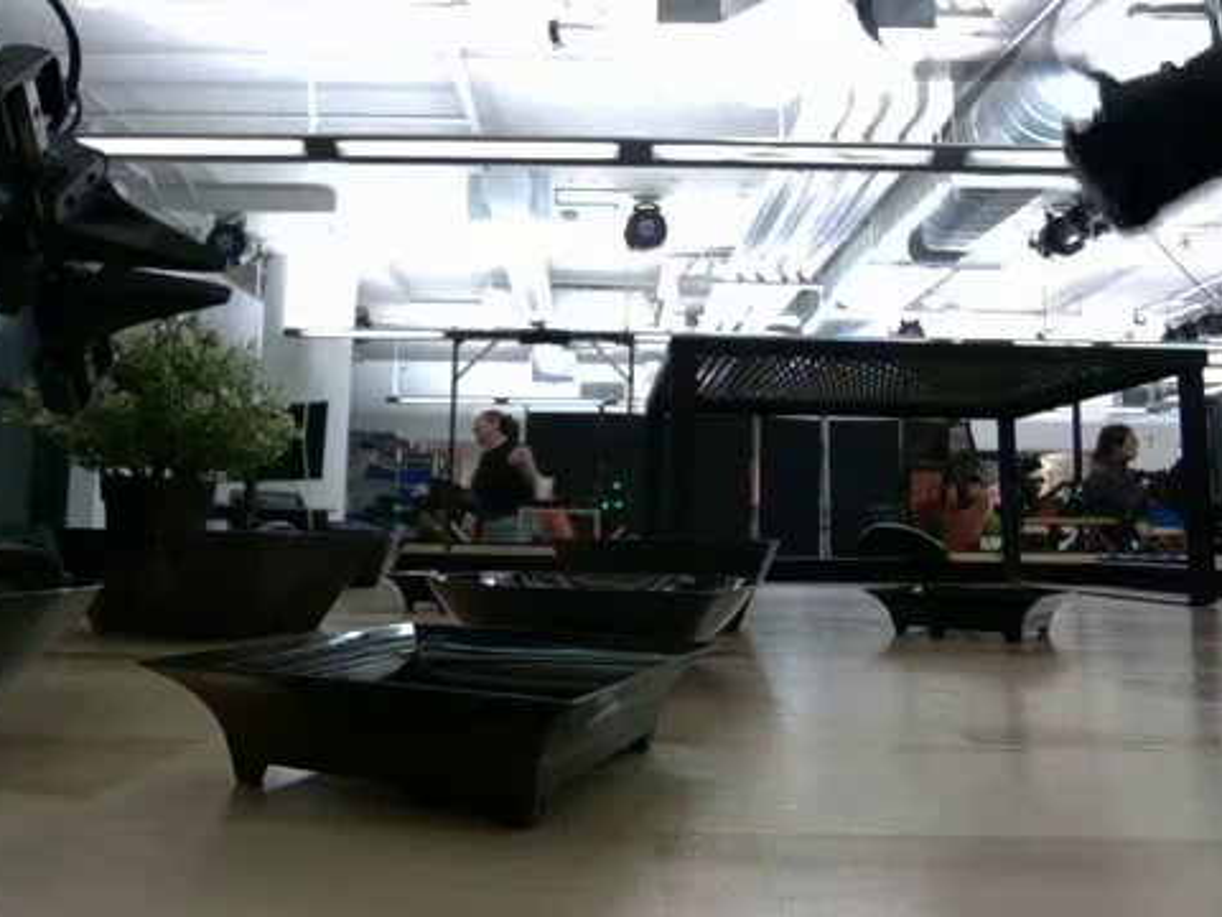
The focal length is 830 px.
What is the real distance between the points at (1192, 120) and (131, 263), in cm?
45.2
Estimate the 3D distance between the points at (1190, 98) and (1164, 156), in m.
0.020
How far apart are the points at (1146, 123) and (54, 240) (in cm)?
45.6
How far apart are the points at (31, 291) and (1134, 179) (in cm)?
50.1
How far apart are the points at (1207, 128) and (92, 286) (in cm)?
49.9
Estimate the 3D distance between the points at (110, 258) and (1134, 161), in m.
0.441
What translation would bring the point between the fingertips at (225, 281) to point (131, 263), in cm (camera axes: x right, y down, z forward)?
-3.2, -0.2, -3.0
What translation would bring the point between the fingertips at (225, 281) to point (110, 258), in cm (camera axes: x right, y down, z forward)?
-3.9, -0.4, -3.5
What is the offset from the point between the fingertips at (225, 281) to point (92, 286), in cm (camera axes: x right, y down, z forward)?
-6.7, 0.3, -0.4
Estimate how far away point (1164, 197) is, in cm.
32.5
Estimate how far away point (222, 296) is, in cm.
43.8
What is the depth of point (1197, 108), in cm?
29.6
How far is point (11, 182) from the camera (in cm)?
37.6
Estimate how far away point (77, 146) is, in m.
0.447
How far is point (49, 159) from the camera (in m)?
0.395
